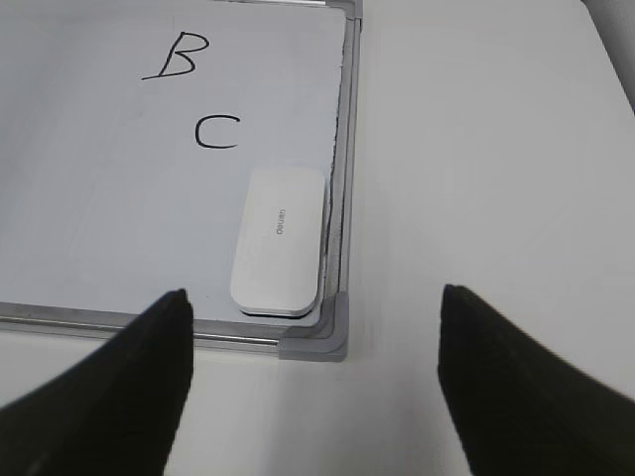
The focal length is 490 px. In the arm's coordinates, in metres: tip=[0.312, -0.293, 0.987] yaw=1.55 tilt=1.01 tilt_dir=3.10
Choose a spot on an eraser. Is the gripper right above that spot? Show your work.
Eraser: pixel (279, 241)
Spot straight below the gripper: (296, 453)
Gap right in the image ≈ -0.015 m
Gap up in the image ≈ 0.140 m
Image right, in the arm's axes = (cos(yaw), sin(yaw)) = (cos(1.55), sin(1.55)) = (0.021, 1.000)
Image up, in the arm's axes = (-sin(yaw), cos(yaw)) = (-1.000, 0.021)
Move = gap right × image right + gap up × image up = -0.015 × (0.021, 1.000) + 0.140 × (-1.000, 0.021) = (-0.140, -0.012) m
New position = tip + move = (0.312, -0.293) + (-0.140, -0.012) = (0.172, -0.305) m
Distance to move = √((-0.140)² + (-0.012)²) = 0.141 m
Lined up (within 0.02 m)? 0.141 ≥ 0.02, so no
